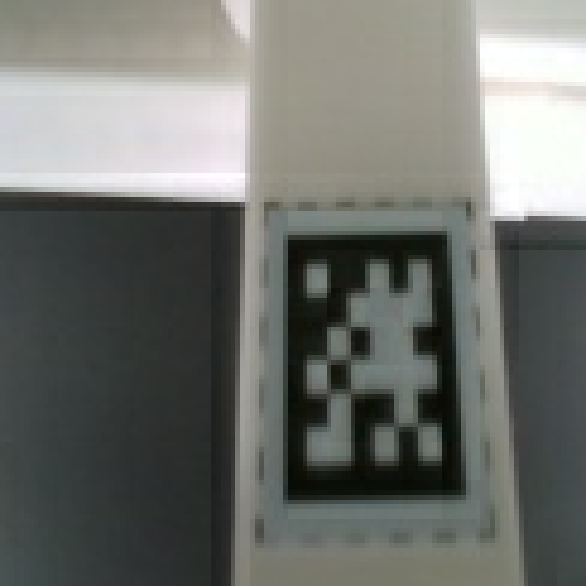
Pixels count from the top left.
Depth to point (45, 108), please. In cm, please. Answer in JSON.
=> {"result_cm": 16.2}
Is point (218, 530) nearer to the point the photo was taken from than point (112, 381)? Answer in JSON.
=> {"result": false}
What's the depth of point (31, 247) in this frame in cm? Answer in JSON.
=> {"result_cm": 23.0}
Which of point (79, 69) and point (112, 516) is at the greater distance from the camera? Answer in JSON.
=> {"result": "point (112, 516)"}
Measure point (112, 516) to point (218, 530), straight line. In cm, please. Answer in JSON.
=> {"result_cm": 4.1}
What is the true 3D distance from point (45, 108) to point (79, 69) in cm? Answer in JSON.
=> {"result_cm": 0.9}
